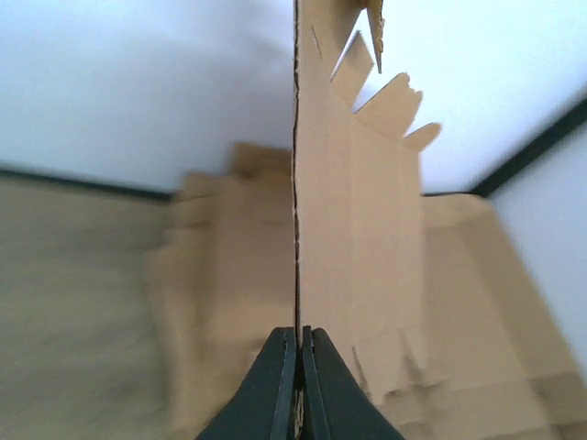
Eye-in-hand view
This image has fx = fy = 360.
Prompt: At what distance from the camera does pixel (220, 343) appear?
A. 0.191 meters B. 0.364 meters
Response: B.

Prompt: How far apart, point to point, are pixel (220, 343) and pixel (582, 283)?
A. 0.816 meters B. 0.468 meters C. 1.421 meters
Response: B.

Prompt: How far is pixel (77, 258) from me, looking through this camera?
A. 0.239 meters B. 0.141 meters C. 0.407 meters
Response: C.

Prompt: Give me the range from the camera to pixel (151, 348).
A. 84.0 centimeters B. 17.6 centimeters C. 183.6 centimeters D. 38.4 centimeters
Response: D.

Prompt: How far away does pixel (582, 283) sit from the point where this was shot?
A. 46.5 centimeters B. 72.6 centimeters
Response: A.

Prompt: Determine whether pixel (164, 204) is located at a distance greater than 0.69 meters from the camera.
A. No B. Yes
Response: A.

